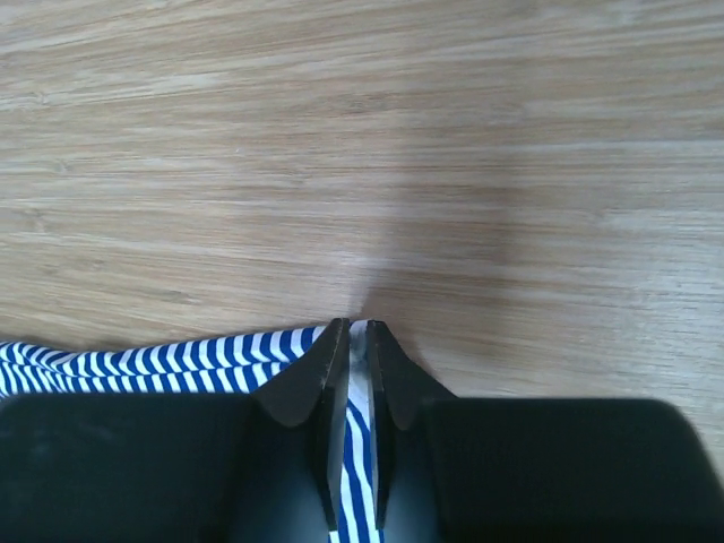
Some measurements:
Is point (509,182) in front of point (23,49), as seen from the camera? Yes
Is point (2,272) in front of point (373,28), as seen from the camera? No
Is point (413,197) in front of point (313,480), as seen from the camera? No
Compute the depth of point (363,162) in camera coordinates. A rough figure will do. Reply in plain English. From the viewpoint of this photo, point (363,162) is 14 centimetres away.
